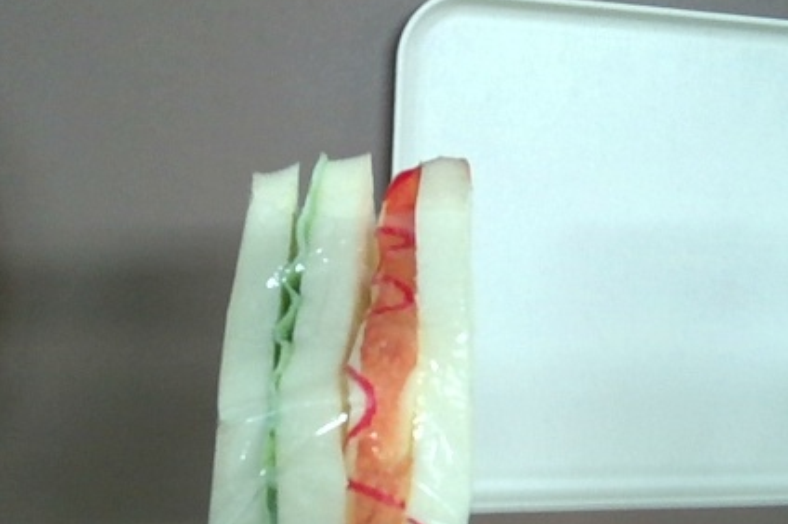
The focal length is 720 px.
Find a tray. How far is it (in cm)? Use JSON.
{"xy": [731, 253], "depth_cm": 39.4}
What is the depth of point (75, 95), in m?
0.335
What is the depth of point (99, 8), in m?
0.330
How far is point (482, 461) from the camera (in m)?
0.391
